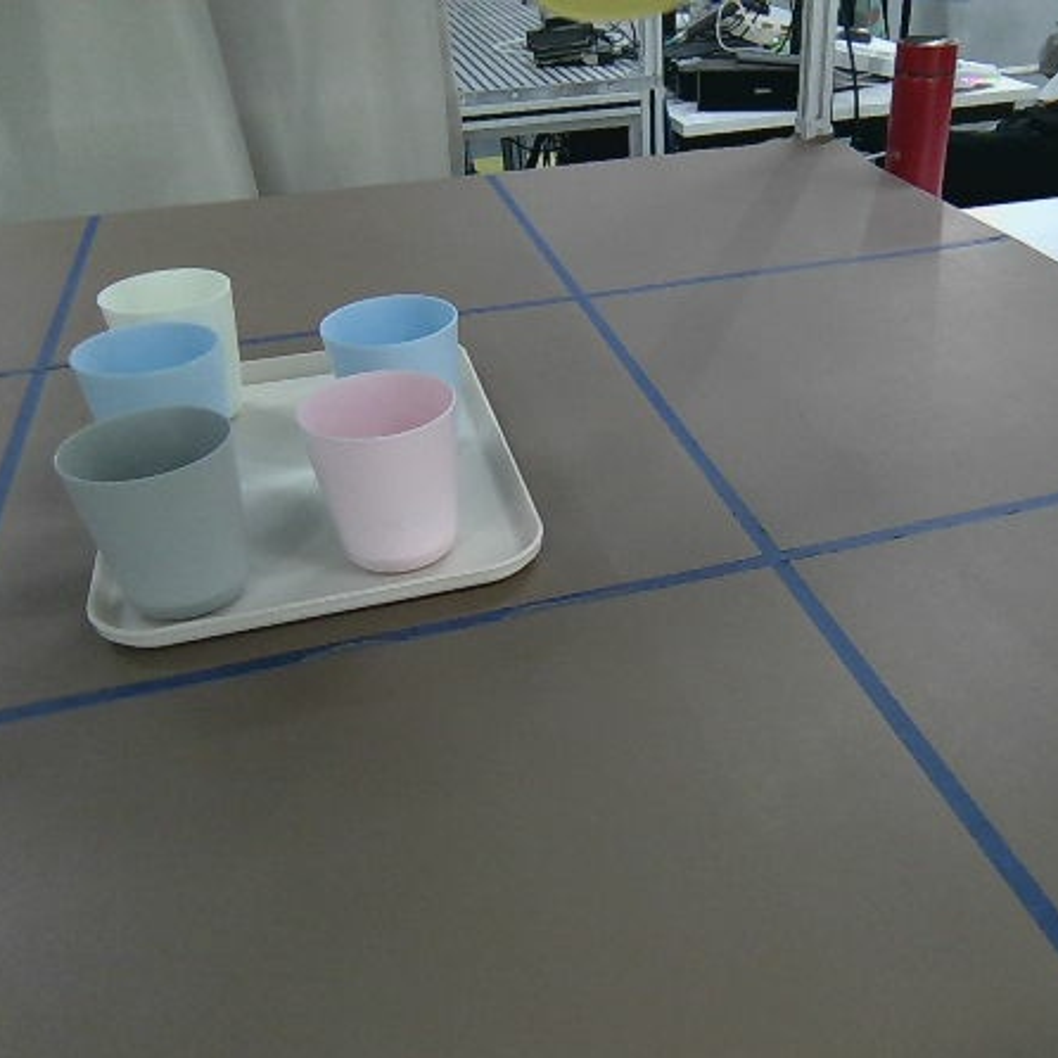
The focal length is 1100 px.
<question>What is the direct line distance between the pale pink cup at (385, 413) and the pale grey-blue plastic IKEA cup at (136, 508)?</question>
<answer>13.0 centimetres</answer>
<question>For a two-finger grasp, how wide is the pale pink cup at (385, 413)?</question>
<answer>6.5 centimetres</answer>
<question>The length of the pale grey-blue plastic IKEA cup at (136, 508) is what?</question>
<answer>9.9 centimetres</answer>
<question>What is the maximum extent of the pale pink cup at (385, 413)?</question>
<answer>10.1 centimetres</answer>
